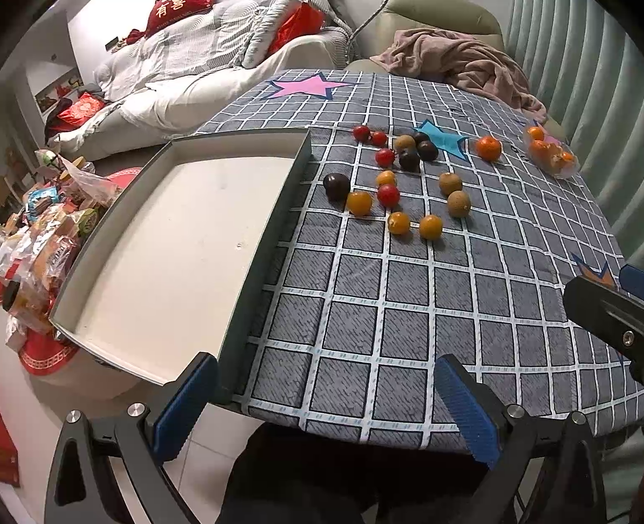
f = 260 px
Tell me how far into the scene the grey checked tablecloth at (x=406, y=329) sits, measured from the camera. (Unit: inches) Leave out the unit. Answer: 6.8
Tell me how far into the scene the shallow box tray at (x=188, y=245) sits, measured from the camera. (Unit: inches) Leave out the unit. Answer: 8.7
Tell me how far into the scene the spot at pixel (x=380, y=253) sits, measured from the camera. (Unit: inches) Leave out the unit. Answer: 8.3
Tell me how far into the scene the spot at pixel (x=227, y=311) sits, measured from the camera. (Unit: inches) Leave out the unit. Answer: 7.2
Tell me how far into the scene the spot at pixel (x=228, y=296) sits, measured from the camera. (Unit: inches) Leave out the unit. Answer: 7.5
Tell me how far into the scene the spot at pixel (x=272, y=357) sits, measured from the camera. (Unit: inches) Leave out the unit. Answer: 6.4
